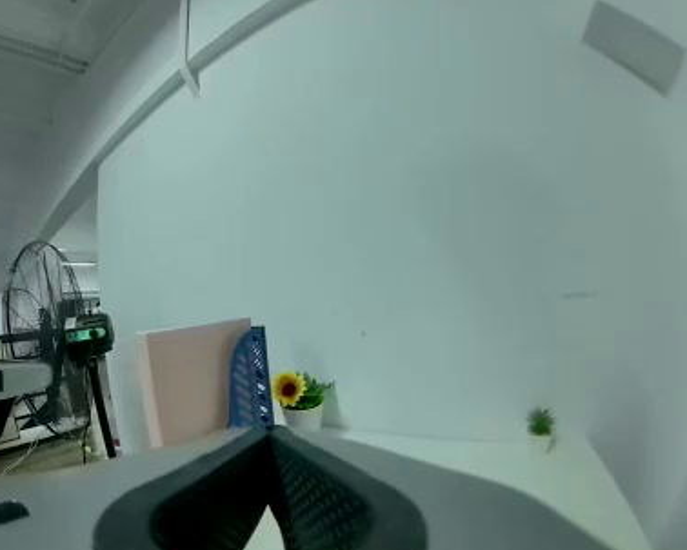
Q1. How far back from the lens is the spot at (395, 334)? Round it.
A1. The depth of the spot at (395, 334) is 63 centimeters.

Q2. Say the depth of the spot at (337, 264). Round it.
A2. The spot at (337, 264) is at a depth of 69 centimeters.

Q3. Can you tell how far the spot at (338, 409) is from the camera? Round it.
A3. The spot at (338, 409) sits 67 centimeters from the camera.

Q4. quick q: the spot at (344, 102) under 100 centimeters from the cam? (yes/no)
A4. Yes

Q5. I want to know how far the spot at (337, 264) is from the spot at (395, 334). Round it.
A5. The estimated distance from the spot at (395, 334) to the spot at (337, 264) is 22 centimeters.

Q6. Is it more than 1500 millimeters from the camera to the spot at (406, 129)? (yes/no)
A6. No

